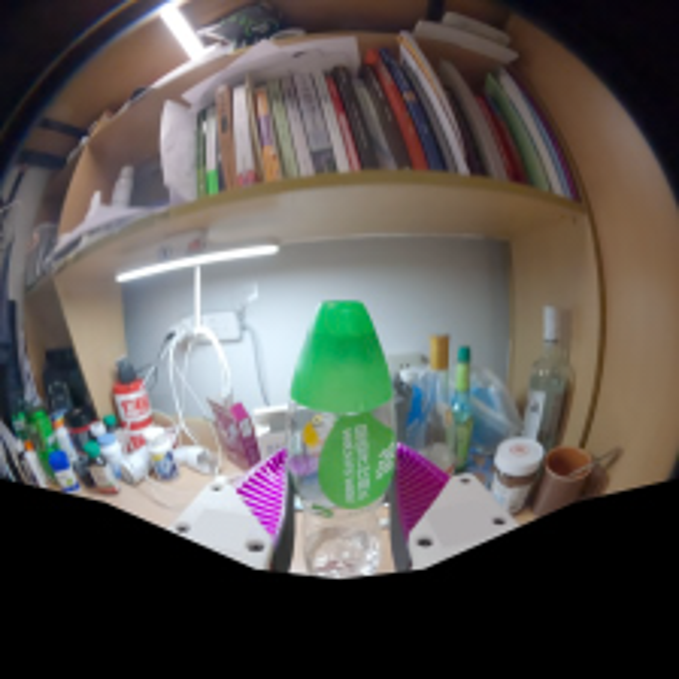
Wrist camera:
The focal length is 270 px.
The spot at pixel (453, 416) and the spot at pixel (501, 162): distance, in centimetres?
Close to 37 cm.

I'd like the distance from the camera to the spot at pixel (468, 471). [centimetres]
It's 40 cm away.

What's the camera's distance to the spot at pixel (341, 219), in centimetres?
It's 36 cm away.

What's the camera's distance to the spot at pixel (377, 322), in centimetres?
64 cm from the camera.

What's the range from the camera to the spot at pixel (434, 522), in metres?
Close to 0.07 m.

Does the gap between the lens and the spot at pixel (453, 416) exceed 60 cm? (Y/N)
N

